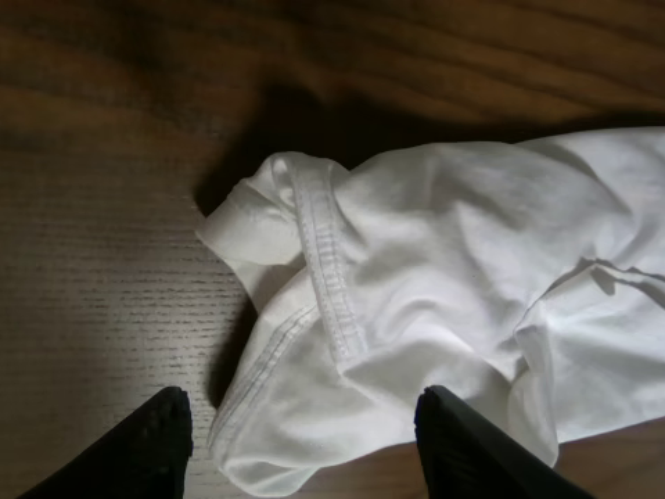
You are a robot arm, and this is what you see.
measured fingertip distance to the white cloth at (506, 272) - 121 mm
